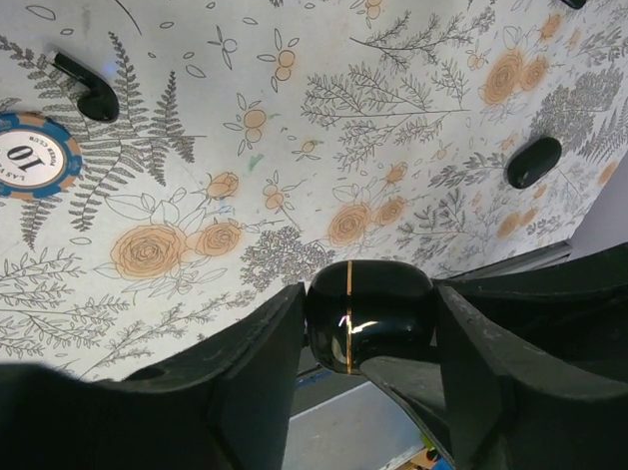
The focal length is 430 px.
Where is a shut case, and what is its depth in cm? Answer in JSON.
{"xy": [388, 295], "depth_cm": 13.7}
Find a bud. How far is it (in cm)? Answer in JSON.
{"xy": [94, 94], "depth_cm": 18.1}
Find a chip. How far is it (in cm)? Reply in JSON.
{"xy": [20, 154], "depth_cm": 17.9}
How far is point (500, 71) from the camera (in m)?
0.340
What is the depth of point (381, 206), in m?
0.353
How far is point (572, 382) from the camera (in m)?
0.064
